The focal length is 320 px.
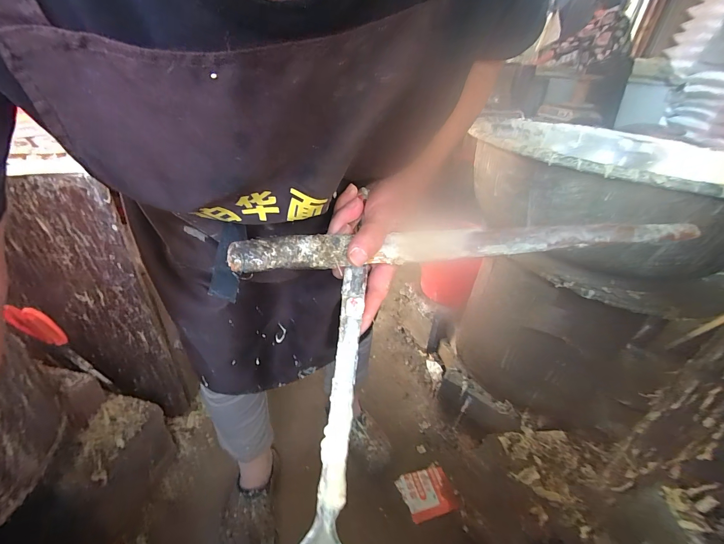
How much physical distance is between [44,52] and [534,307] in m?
0.724

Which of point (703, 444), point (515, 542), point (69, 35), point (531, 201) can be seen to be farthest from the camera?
point (515, 542)

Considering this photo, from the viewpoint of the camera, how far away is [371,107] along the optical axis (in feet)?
0.654

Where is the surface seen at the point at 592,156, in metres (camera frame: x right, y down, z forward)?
(0.561, -0.280, 0.773)

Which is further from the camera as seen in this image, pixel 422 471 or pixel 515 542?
pixel 422 471

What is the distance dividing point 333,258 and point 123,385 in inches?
32.43

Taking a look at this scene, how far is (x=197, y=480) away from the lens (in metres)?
0.755

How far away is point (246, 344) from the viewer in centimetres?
51.7

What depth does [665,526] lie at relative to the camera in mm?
364

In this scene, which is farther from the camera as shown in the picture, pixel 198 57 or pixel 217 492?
pixel 217 492

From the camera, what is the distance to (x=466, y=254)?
282 mm

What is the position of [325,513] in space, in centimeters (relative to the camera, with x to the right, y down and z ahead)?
(-2.5, 17.0, 22.4)

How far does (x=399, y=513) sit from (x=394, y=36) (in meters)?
0.893

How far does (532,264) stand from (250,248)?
0.564 m

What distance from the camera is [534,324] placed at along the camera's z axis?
0.655 meters

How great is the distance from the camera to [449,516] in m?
0.732

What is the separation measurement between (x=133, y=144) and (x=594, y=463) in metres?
0.902

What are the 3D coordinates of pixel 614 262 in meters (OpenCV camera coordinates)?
(0.400, -0.015, 0.504)

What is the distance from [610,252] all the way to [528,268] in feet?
0.476

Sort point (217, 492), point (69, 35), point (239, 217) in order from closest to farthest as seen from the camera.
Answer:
point (69, 35) → point (239, 217) → point (217, 492)

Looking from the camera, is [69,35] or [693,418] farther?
[693,418]

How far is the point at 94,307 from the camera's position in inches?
25.81

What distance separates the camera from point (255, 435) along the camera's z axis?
66.4 cm
